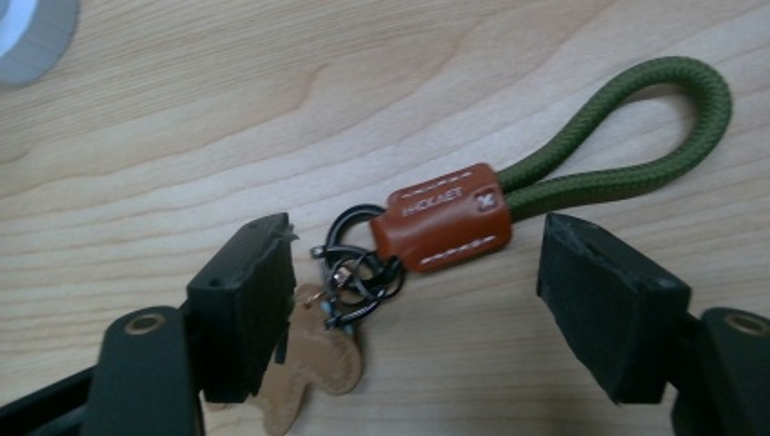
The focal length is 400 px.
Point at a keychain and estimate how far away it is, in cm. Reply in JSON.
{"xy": [447, 217], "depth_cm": 11.2}
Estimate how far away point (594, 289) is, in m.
0.07
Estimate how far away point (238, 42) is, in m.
0.15
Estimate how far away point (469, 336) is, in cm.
11.9
